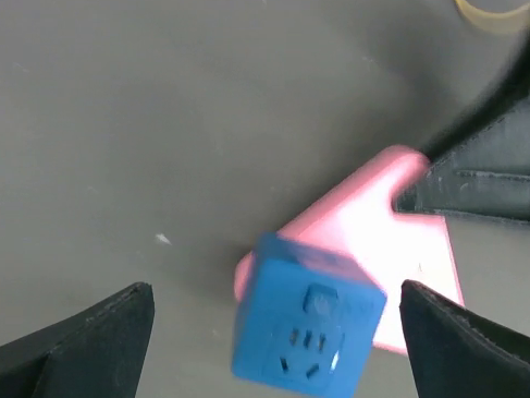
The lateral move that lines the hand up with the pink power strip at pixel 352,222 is 1.7 in to the right.
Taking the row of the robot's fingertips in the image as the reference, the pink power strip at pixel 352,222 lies above it.
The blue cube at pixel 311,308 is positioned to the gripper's right.
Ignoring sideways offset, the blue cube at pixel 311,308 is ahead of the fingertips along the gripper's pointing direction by 0.5 in.
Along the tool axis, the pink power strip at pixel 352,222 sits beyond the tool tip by 3.0 in.
